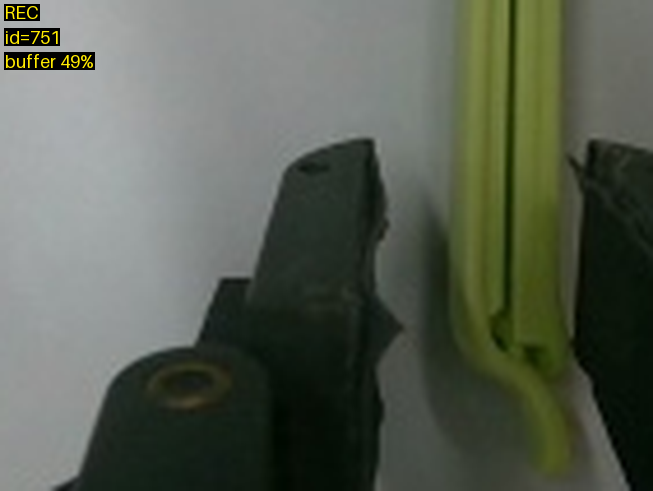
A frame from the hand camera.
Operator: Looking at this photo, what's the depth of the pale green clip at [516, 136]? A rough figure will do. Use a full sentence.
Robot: In this image, the depth of the pale green clip at [516, 136] is roughly 11 cm.
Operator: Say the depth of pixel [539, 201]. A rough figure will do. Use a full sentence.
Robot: Measured from the camera, pixel [539, 201] is 11 cm away.
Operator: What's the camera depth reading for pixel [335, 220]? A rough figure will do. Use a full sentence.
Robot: The distance from the camera to pixel [335, 220] comes out to 8 cm.
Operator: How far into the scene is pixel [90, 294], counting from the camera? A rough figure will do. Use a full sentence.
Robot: Relative to the camera, pixel [90, 294] sits at a depth of 12 cm.
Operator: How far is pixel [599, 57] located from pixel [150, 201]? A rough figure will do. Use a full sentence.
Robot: From pixel [599, 57] to pixel [150, 201] it is 6 cm.
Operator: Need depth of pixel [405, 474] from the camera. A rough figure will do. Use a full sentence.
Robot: Pixel [405, 474] is at a depth of 12 cm.
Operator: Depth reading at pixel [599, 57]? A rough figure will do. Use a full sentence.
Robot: Along the camera's viewing axis, pixel [599, 57] is 12 cm out.
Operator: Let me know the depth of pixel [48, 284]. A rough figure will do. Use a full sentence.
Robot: From where the picture was taken, pixel [48, 284] is about 12 cm away.
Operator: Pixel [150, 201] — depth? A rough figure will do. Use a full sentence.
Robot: Pixel [150, 201] is at a depth of 12 cm.
